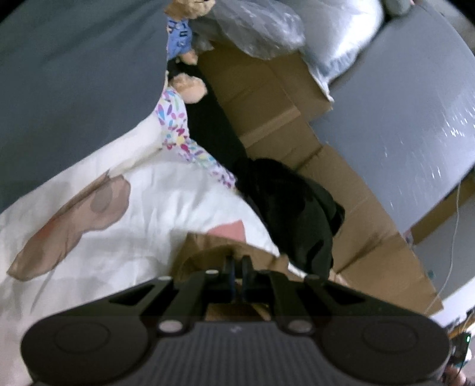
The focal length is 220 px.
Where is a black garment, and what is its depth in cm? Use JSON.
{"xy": [302, 217], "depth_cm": 39.5}
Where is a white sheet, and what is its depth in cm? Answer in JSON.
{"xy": [175, 199], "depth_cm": 26.0}
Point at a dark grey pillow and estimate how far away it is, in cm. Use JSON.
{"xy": [83, 67], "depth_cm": 11.1}
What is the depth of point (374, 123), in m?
0.416
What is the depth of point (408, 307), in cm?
51.7
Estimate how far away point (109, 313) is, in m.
0.061
